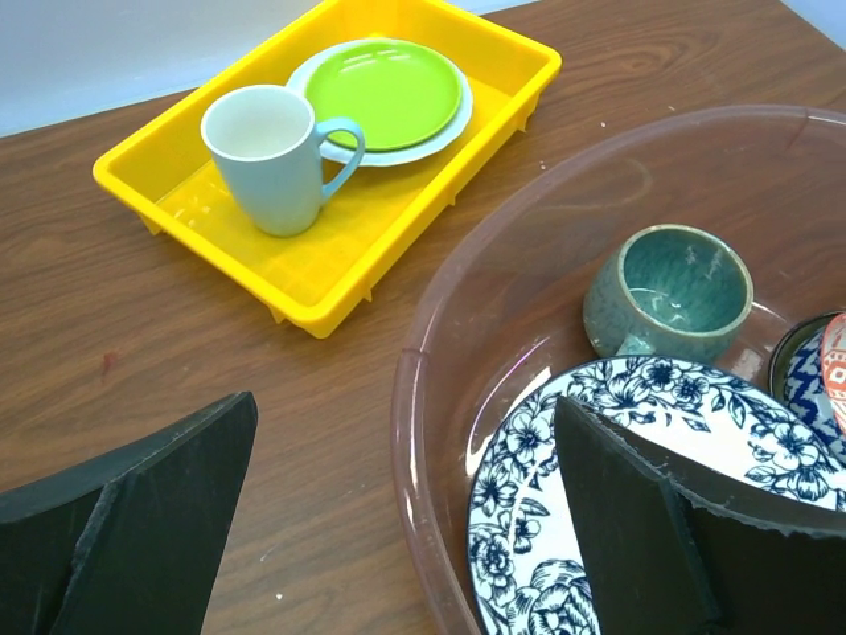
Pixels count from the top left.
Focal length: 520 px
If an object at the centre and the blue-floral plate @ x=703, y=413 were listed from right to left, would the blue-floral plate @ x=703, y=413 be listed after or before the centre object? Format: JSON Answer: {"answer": "before"}
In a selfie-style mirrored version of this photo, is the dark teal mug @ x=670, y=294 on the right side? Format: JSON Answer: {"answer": "no"}
